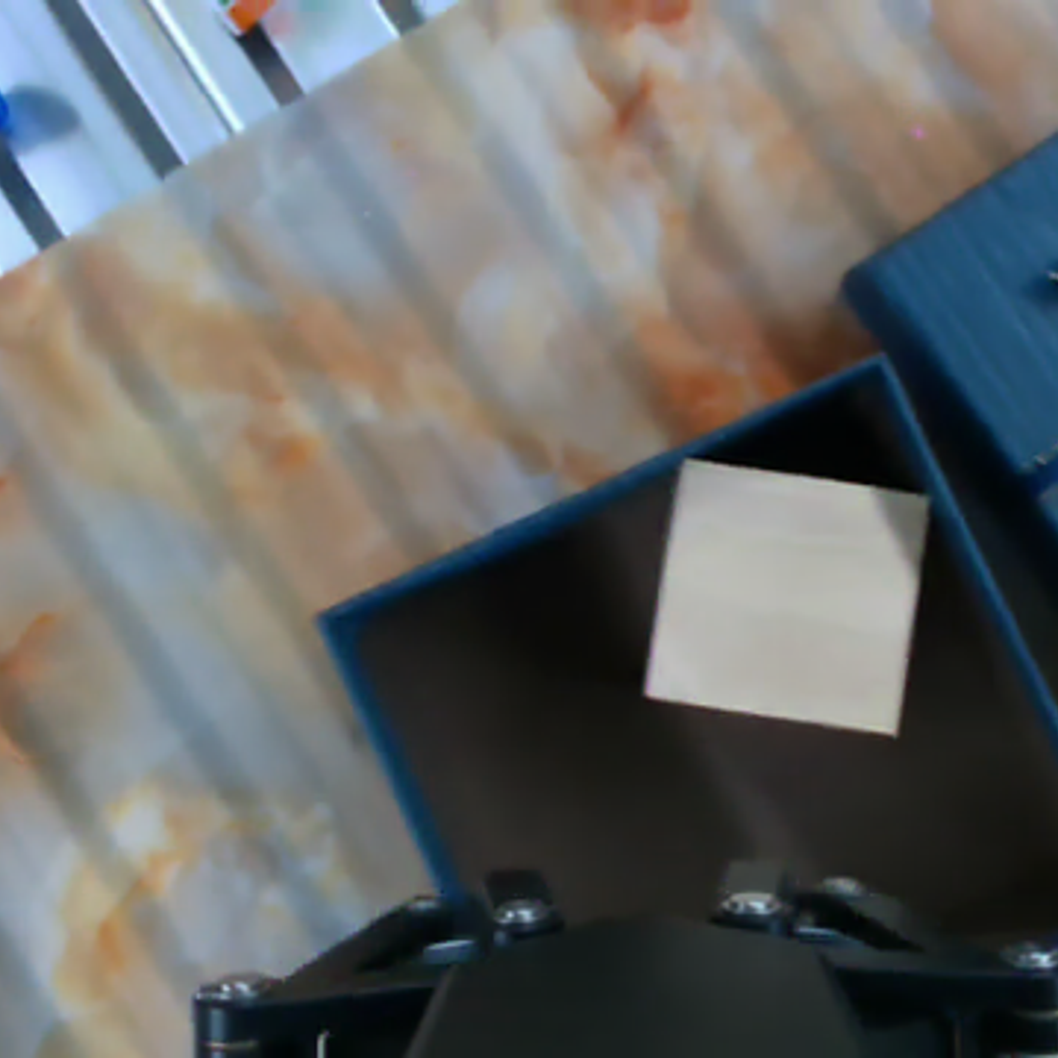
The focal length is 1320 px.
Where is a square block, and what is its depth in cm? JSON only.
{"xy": [794, 548], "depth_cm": 31.5}
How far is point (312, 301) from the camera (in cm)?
37.7
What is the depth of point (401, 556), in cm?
37.5
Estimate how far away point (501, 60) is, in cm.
37.9
